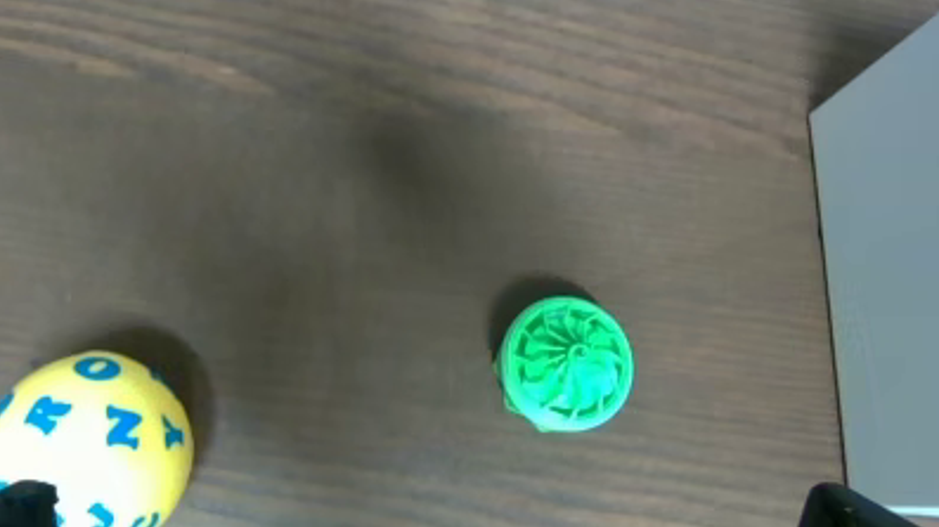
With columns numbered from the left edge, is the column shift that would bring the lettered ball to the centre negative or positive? Positive.
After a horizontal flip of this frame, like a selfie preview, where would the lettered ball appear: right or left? Right.
